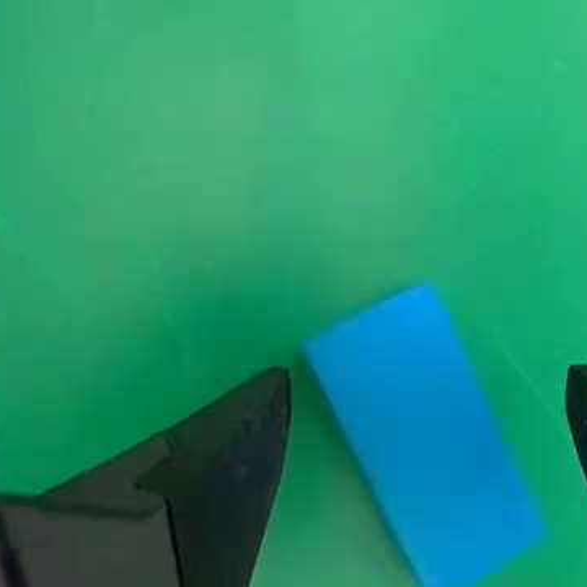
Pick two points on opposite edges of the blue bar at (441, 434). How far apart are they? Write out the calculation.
True size ≈ 2.9 cm
Endpoints: (364, 473), (489, 411)
Size in pixels = sqrt((489 - 364)^2 + (473 - 411)^2) = 140 px
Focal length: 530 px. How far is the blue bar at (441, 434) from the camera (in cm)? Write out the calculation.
Depth = focal length * true size / size in pixels = 530 * 2.9 / 140 = 11.0 cm
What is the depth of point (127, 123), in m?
0.105
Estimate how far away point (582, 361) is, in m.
0.130
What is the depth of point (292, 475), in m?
0.111
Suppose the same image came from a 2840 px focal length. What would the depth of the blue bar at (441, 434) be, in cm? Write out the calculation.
Depth = focal length * true size / size in pixels = 2840 * 2.9 / 140 = 58.8 cm
